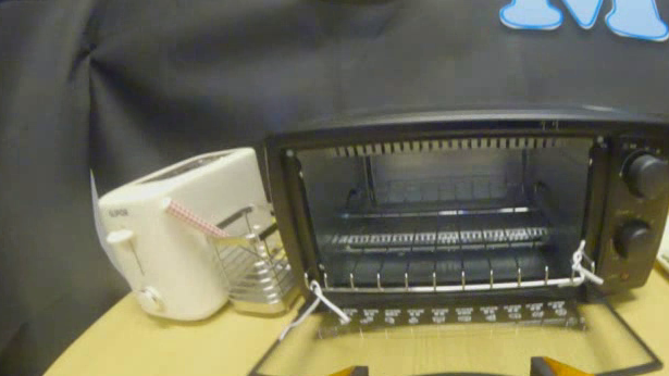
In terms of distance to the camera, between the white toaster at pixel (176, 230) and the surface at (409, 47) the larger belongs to the surface at (409, 47).
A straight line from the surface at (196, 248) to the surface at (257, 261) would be 3 inches long.
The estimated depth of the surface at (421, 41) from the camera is 21 inches.
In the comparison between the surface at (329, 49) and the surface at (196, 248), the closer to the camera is the surface at (196, 248).
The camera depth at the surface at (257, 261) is 14 inches.
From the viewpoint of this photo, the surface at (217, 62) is 25 inches away.
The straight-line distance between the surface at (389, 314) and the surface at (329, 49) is 19 inches.
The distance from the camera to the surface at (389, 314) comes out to 13 inches.
